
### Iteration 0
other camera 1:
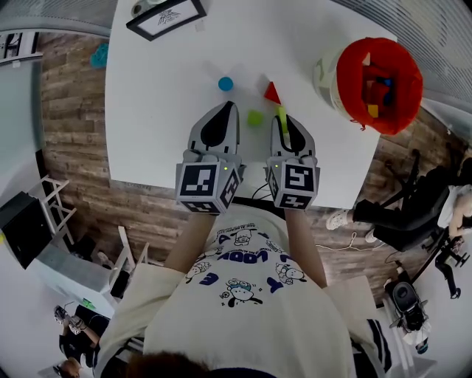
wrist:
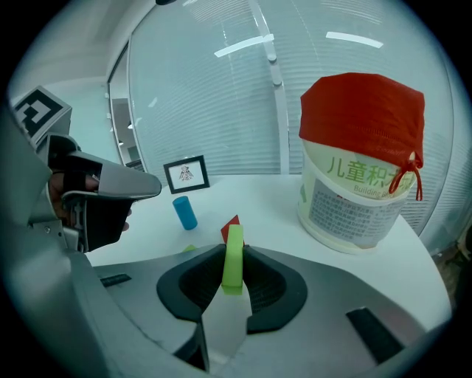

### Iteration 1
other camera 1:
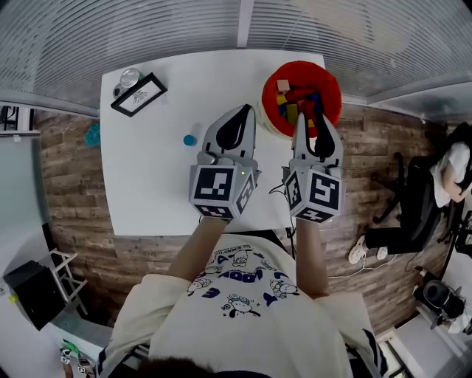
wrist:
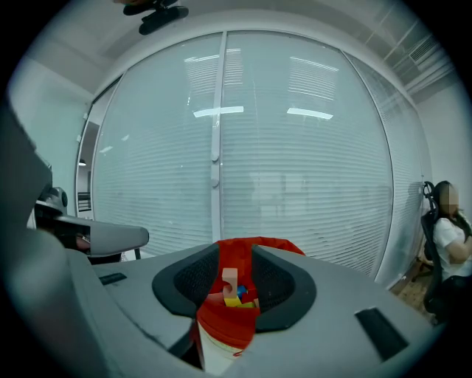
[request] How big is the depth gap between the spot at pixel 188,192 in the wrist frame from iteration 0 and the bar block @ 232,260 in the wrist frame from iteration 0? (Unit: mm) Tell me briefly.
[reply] by 272 mm
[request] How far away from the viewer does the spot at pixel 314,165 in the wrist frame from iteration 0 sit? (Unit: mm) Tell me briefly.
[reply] Roughly 113 mm from the viewpoint.
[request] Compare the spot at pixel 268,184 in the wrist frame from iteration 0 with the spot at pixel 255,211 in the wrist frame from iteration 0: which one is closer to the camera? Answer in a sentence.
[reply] It looks like the spot at pixel 255,211 in the wrist frame from iteration 0 is nearer.
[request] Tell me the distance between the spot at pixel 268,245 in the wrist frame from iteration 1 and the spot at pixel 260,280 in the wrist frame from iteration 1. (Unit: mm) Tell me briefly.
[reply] roughly 126 mm
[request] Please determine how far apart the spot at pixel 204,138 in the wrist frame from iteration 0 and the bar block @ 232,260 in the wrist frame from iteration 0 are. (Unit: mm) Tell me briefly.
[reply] Straight line: 523 mm.
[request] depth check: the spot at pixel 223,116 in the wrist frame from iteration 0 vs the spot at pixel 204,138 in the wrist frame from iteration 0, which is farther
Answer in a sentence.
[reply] The spot at pixel 204,138 in the wrist frame from iteration 0 sits farther back.
